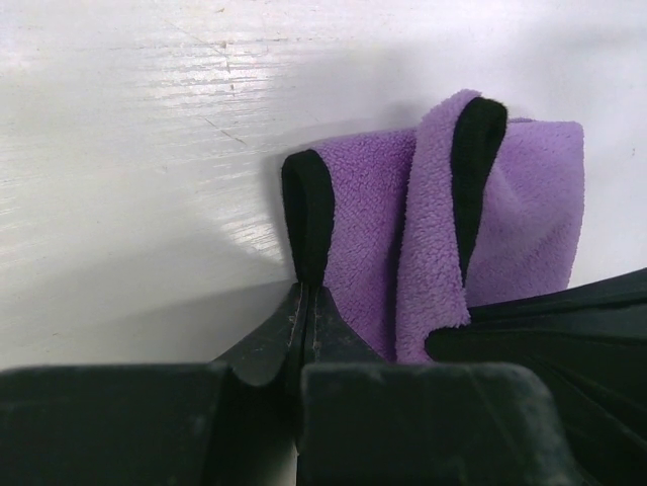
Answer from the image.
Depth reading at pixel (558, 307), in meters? approximately 0.122 metres
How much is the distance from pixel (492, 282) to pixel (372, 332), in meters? approximately 0.057 metres
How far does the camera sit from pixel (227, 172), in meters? approximately 0.123 metres
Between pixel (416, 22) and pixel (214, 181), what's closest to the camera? pixel (214, 181)
